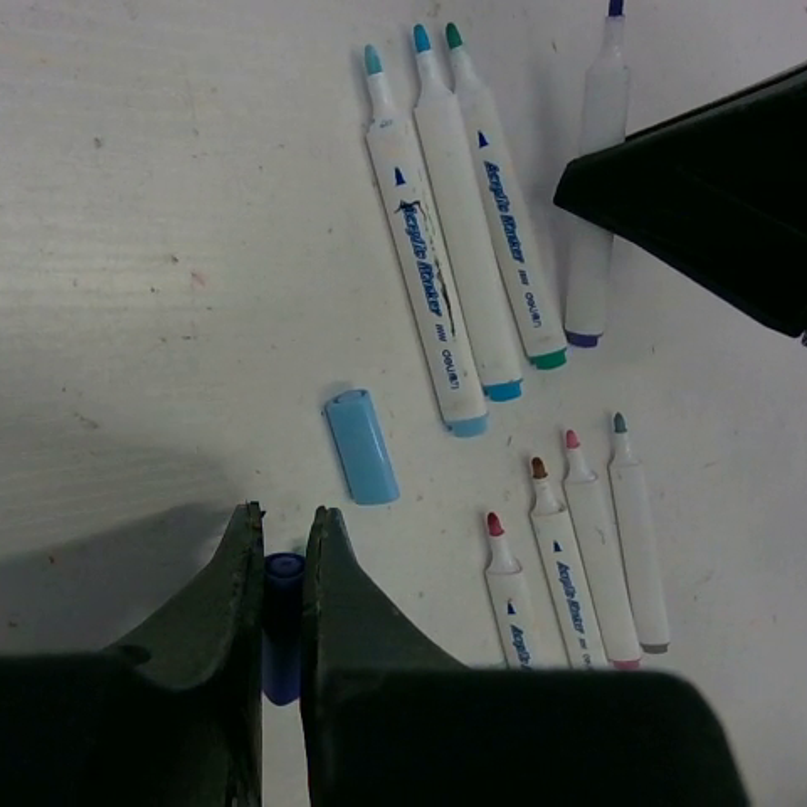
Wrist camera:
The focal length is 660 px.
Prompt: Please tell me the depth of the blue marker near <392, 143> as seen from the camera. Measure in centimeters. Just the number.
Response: 17.7

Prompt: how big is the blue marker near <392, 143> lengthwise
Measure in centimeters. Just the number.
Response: 11.2

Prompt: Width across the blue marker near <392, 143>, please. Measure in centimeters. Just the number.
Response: 1.3

